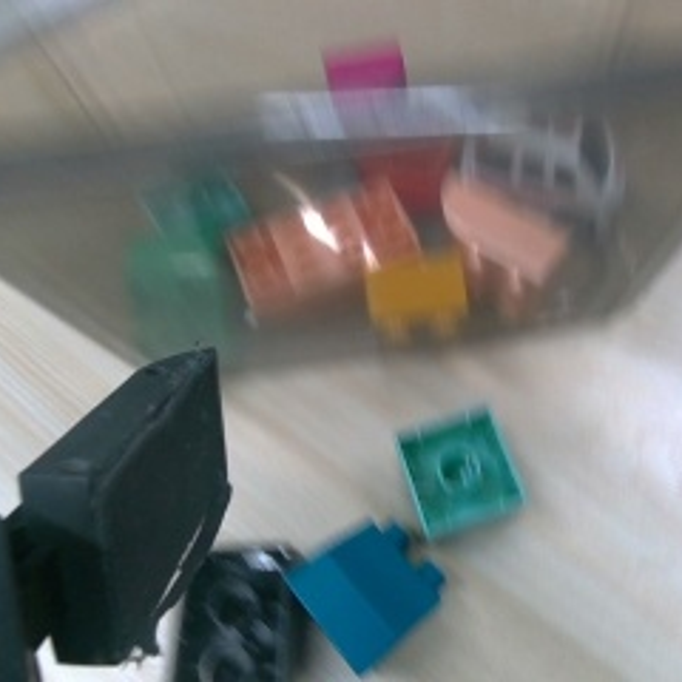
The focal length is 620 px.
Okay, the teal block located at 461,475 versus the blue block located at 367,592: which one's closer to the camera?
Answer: blue block
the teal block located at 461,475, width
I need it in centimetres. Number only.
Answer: 3.2
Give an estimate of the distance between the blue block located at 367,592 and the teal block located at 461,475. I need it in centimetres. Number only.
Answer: 4.6
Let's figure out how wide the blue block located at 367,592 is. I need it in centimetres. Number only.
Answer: 3.2
